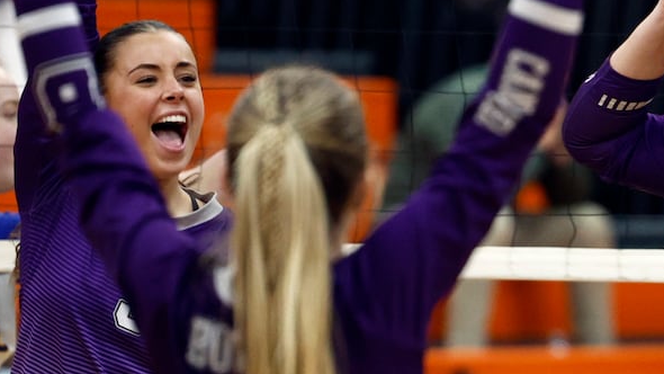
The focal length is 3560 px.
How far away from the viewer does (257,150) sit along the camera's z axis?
4997 mm

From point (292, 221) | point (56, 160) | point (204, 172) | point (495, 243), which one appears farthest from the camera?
point (495, 243)

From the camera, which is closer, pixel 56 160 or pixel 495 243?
pixel 56 160

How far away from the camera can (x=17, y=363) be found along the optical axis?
24.2 feet

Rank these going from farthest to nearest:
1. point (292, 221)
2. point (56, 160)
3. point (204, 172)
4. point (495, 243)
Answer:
1. point (495, 243)
2. point (204, 172)
3. point (56, 160)
4. point (292, 221)

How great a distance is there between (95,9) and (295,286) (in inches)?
116

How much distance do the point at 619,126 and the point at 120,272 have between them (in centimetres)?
247

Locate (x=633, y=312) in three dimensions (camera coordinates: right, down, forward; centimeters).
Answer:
(165, 69, 1955)

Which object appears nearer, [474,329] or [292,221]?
[292,221]

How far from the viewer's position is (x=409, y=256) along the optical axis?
5012mm

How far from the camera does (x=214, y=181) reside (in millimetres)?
8575

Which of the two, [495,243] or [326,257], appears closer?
[326,257]

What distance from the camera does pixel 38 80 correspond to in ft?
17.5

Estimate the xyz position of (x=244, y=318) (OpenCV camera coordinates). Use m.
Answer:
(-0.12, 0.18, 4.89)

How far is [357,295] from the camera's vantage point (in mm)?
5038

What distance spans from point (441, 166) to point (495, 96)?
150 mm

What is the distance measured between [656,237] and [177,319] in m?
13.2

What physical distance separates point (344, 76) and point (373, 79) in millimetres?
358

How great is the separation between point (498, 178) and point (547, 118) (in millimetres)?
110

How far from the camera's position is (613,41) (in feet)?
63.1

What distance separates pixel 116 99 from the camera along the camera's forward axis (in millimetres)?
7409

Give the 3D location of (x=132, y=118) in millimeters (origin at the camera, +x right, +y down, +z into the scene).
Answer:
(-412, -141, 7370)

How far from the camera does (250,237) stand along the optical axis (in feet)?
16.1
